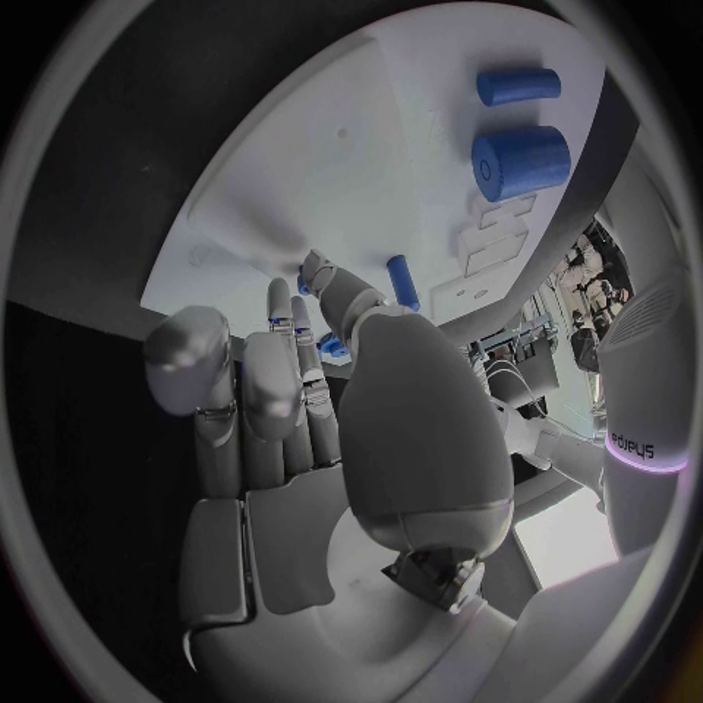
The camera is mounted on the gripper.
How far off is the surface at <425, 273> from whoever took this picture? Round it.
About 20 centimeters.
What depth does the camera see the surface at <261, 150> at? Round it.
About 7 centimeters.
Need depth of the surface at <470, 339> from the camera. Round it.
About 61 centimeters.
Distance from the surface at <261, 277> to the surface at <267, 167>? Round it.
About 9 centimeters.
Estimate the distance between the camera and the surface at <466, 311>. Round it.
About 33 centimeters.
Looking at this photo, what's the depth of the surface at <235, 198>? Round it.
About 8 centimeters.
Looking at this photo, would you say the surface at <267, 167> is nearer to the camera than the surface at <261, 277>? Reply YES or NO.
YES.
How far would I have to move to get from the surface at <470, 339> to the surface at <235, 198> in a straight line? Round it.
About 72 centimeters.
